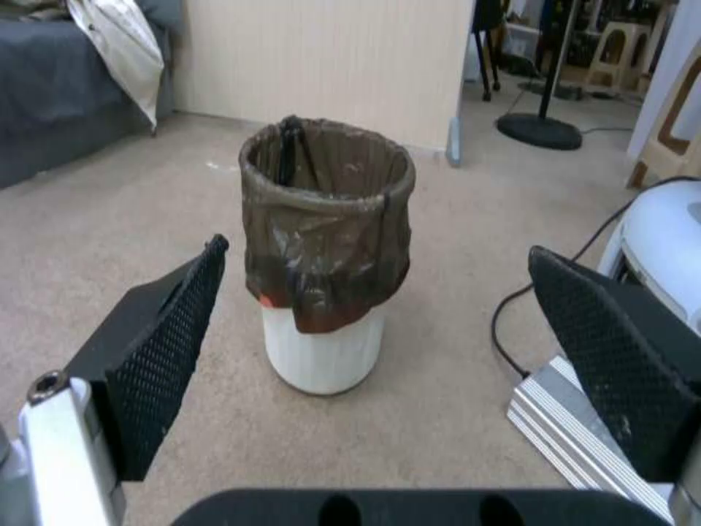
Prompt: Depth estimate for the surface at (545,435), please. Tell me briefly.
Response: Maybe 18.7 inches.

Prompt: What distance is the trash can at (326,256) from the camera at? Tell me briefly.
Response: The trash can at (326,256) sits about 16.8 inches away.

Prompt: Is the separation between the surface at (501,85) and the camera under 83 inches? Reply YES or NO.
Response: NO.

